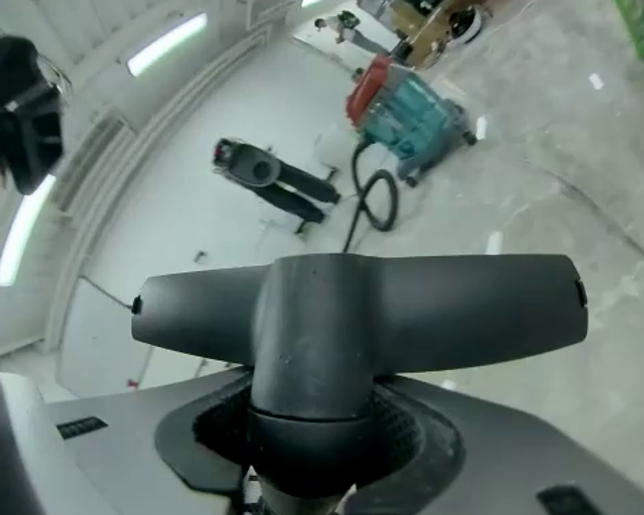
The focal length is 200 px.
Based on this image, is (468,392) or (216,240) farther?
(216,240)

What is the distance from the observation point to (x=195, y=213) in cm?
259.6

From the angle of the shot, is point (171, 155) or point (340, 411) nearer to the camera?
point (340, 411)

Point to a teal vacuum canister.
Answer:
[411, 119]

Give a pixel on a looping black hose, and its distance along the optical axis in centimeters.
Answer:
(377,203), 104.2 centimeters

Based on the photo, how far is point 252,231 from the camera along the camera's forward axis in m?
2.79

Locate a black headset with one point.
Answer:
[18, 105]

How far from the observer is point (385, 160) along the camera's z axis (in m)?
1.32

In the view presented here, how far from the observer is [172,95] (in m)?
2.20

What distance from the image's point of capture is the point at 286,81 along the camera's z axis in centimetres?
293.5

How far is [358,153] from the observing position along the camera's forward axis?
0.94 m

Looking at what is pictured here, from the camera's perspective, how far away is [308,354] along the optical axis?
0.263 ft

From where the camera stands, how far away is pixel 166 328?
9.8cm

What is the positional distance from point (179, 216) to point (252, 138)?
1584 millimetres

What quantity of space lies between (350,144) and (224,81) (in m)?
2.44

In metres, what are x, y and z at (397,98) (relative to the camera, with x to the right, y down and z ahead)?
(0.263, -0.543, 0.589)

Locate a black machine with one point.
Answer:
(273, 178)

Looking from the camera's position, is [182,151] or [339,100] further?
[339,100]

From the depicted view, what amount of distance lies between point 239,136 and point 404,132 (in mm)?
2951

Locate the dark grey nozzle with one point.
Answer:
(359, 301)

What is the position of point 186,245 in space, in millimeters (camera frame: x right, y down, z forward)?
(-1889, -175, 2549)

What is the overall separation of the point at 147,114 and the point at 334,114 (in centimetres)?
290.4
